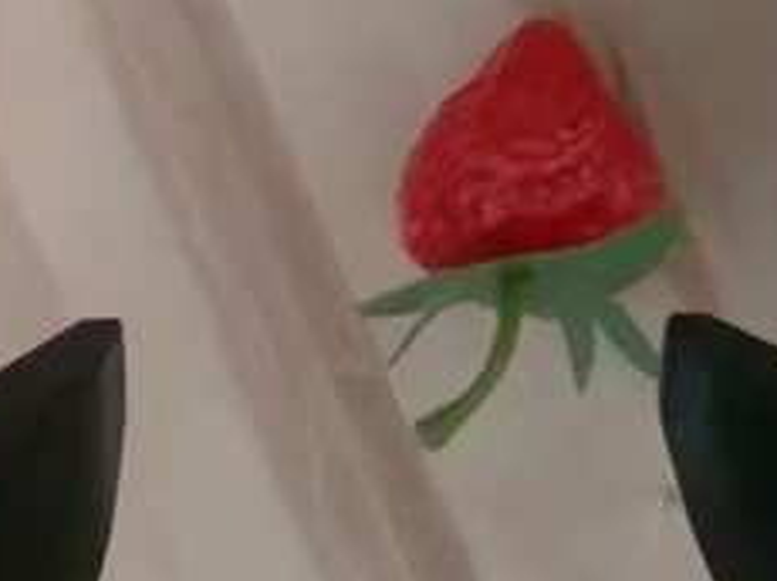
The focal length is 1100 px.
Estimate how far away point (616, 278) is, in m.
0.120
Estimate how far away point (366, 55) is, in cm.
15.2
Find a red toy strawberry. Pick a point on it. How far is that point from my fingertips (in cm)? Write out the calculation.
Where the fingertips would meet: at (392, 360), depth ≈ 10.9 cm
Red toy strawberry: at (538, 217), depth ≈ 11.9 cm
Ahead = object depth - fingertip depth = 11.9 - 10.9 = 1.0 cm
Right of the fingertips ≈ 1.7 cm
Down from the fingertips ≈ -1.4 cm
Distance = sqrt(ahead^2 + right^2 + down^2) = sqrt(1.0^2 + 1.7^2 + (-1.4)^2) = 2.4 cm
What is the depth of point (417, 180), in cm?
13.2
